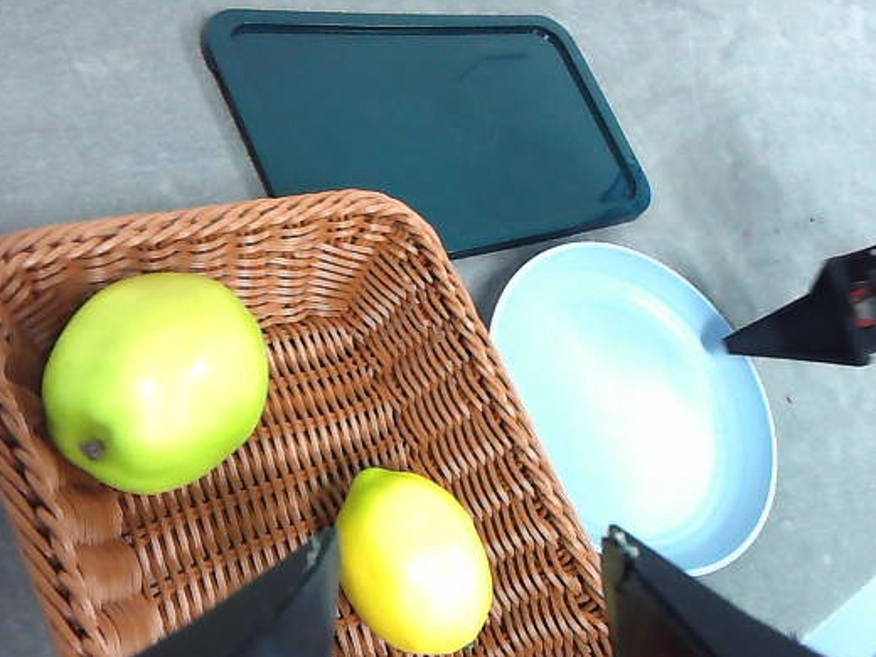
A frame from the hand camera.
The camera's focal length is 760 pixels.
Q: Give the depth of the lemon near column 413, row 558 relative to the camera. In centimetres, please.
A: Its depth is about 28.9 centimetres.
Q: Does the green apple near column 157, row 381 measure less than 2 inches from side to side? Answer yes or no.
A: No
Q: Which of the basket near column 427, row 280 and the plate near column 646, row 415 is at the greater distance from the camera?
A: That's the plate.
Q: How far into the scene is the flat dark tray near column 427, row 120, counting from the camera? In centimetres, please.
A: Looks like 46.7 centimetres.
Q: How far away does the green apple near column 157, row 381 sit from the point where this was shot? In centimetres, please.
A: It's about 25.4 centimetres away.
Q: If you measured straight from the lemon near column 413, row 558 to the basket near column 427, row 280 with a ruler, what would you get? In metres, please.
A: The distance is about 0.133 metres.
